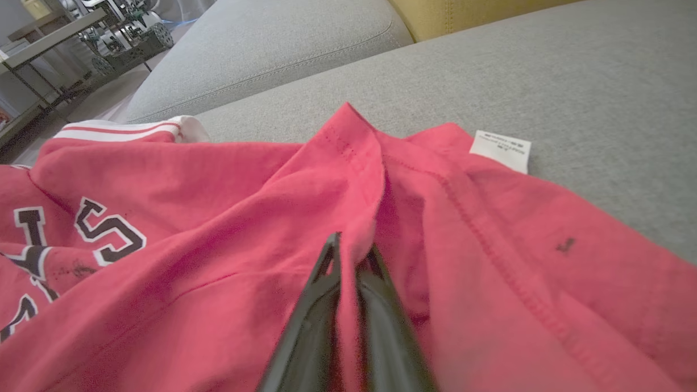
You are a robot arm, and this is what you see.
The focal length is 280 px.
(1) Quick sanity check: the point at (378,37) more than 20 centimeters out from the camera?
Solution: Yep
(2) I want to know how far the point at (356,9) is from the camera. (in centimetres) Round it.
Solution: Its depth is about 50 centimeters.
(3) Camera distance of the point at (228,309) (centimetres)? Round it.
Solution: 8 centimeters from the camera.
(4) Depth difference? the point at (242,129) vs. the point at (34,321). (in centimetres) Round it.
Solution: About 15 centimeters further away.
